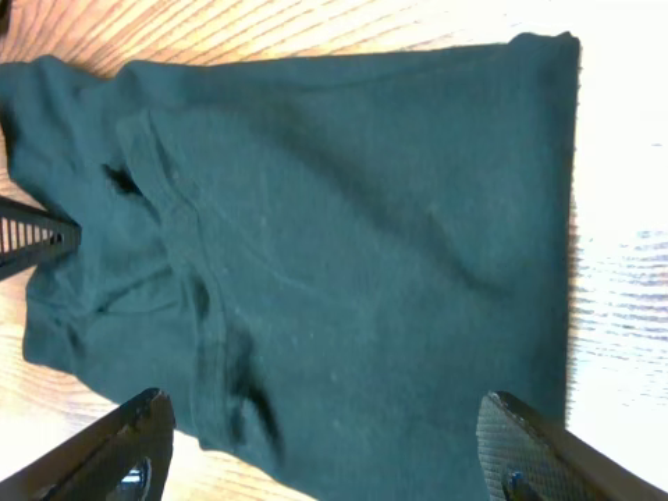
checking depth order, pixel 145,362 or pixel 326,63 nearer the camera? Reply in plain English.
Pixel 326,63, by the look of it.
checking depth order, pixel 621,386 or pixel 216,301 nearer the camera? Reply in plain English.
Pixel 621,386, by the look of it.
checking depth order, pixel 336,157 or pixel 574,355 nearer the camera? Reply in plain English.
Pixel 574,355, by the look of it.
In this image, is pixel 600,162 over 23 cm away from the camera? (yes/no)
no
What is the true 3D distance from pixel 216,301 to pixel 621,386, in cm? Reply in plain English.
It's about 20.2 cm.
